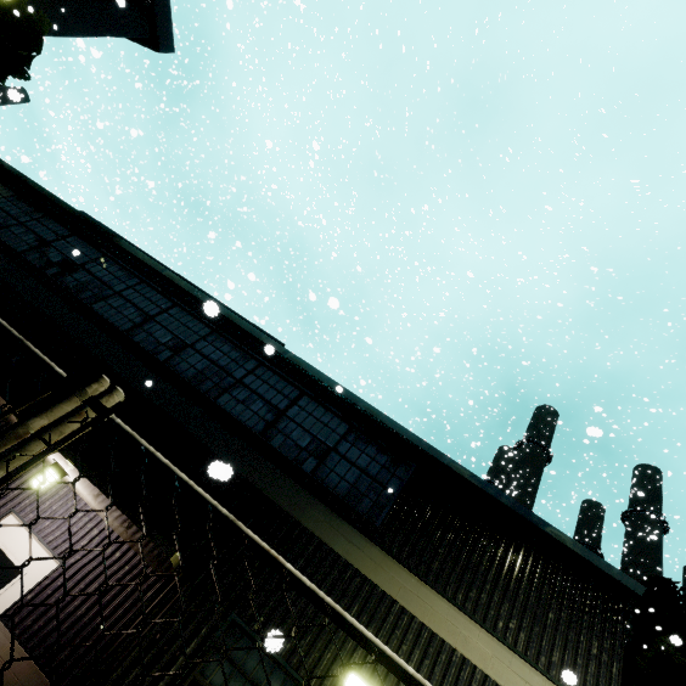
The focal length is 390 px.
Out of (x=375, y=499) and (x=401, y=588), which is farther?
(x=375, y=499)

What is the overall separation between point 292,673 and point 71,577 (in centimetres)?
451

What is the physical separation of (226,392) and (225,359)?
90cm

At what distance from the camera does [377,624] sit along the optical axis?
17.5 feet

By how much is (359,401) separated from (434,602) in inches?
145

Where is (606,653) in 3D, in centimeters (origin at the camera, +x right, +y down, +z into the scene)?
(394, 468, 563)

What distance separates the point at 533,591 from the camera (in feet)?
19.9

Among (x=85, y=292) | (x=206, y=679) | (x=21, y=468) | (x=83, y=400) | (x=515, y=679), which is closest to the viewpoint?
(x=21, y=468)

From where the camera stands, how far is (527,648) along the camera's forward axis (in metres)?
5.47

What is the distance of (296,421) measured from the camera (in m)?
7.66

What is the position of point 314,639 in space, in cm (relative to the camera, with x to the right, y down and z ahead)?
(-39, 403, 506)

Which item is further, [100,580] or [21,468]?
[100,580]

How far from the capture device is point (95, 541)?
23.2 feet

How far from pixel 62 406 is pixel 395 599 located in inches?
231

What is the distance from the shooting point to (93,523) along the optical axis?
7.28 m

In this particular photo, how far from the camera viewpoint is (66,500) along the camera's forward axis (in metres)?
7.48

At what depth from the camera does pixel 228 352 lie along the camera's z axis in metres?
8.60

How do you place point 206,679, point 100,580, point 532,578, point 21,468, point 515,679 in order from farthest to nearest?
1. point 100,580
2. point 532,578
3. point 515,679
4. point 206,679
5. point 21,468

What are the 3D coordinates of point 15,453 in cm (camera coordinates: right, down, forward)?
(-101, 34, 118)

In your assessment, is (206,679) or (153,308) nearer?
(206,679)

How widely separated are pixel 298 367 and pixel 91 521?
4.95m

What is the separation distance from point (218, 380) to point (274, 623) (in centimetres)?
450

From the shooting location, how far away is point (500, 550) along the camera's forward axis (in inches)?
254
